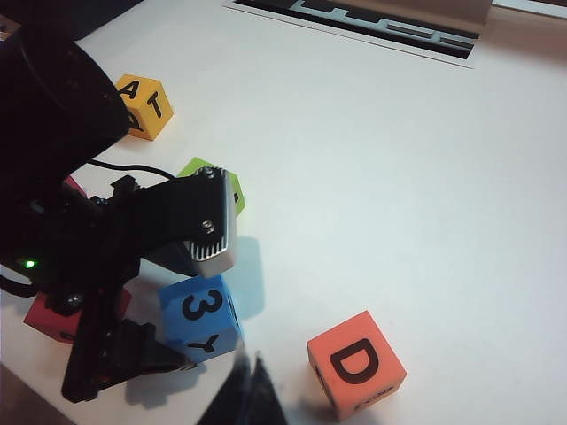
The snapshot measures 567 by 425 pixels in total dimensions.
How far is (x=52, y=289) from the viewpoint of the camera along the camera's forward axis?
23.3 cm

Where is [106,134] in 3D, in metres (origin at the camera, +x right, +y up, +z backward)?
(-0.084, 0.035, -0.186)

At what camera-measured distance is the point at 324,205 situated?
16.30 inches

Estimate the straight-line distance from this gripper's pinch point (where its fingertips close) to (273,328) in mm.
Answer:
258

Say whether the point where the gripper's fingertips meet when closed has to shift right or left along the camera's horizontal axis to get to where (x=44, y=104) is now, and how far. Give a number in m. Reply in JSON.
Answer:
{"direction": "left", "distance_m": 0.090}

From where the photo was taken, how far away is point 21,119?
0.165 m

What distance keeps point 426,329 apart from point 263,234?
0.171 m

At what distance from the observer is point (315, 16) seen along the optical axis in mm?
614

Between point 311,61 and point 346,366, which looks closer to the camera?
point 346,366

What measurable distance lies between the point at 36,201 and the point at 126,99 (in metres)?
0.278

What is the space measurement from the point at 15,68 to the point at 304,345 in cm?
27.2

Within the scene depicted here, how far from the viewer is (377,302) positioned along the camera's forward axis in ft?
1.153

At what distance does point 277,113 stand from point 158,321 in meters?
0.279

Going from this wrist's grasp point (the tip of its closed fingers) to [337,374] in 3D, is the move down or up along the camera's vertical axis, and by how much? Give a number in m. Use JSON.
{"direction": "down", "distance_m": 0.074}

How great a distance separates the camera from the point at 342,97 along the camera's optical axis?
505 mm

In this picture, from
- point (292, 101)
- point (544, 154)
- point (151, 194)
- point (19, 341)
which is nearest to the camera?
point (151, 194)

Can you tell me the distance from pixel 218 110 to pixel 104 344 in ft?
1.156

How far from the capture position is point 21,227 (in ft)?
0.682

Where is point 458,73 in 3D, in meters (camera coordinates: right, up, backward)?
(0.215, 0.175, -0.513)

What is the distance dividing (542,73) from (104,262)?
539 mm

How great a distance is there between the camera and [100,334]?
22.5 centimetres

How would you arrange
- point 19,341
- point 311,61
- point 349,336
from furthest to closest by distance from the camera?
point 311,61, point 19,341, point 349,336

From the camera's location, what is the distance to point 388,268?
0.368m

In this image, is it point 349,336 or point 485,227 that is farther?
point 485,227

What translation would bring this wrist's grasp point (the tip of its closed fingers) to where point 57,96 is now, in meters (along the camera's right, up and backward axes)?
(-0.086, 0.084, -0.070)

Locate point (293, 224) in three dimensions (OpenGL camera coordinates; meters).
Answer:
(0.005, -0.013, -0.404)
